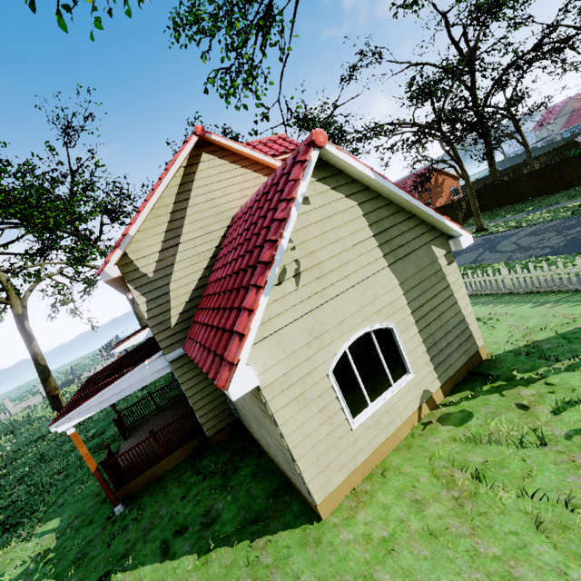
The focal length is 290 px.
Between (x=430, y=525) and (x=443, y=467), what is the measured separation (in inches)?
43.5

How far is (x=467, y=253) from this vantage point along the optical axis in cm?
1884

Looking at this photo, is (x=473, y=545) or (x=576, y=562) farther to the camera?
(x=473, y=545)

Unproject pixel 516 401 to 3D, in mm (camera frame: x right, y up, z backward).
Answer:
(4738, -2336, -6102)

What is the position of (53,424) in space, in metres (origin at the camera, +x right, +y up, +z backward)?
(-6.26, -3.53, -7.66)

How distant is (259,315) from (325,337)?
5.12 ft

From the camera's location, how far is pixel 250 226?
7.23 m

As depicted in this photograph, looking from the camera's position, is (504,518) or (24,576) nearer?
(504,518)

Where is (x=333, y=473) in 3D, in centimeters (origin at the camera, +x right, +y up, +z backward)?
(82, -349, -554)

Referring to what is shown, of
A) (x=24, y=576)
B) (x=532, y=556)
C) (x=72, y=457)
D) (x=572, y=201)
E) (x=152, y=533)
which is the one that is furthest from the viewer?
(x=572, y=201)

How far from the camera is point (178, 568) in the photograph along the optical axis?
19.0 ft

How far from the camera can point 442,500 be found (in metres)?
4.86

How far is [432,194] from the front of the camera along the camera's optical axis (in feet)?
128

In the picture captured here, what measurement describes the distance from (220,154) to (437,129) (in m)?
19.3

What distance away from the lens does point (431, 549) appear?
427 cm

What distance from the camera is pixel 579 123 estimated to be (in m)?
53.9

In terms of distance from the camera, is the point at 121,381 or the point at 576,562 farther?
the point at 121,381

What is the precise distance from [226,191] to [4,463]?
834 inches

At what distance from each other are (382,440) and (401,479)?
76 centimetres

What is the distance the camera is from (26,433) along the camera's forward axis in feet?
65.8

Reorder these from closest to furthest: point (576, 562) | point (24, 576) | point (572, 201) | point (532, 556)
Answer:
point (576, 562) → point (532, 556) → point (24, 576) → point (572, 201)

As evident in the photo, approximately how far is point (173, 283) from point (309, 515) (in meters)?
7.04

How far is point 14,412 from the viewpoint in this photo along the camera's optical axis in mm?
32500
